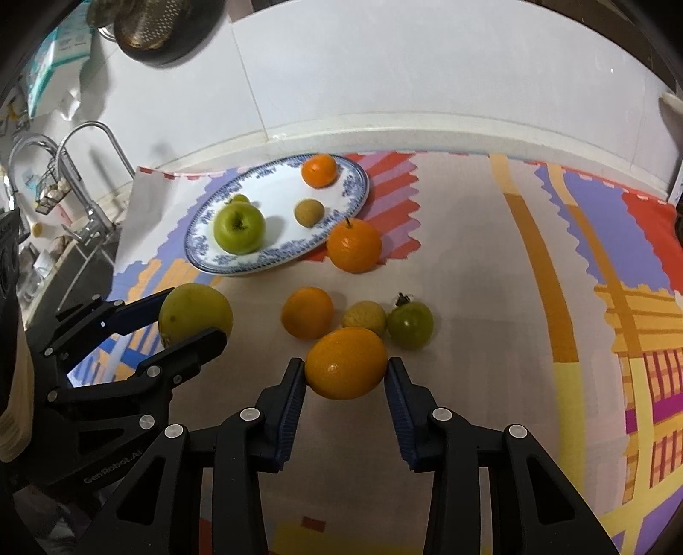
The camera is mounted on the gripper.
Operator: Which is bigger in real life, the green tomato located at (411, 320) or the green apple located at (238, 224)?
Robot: the green apple
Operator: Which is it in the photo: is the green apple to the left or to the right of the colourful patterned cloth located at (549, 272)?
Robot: left
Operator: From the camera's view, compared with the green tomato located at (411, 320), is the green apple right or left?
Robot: left
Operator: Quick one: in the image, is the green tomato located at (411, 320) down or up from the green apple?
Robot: down
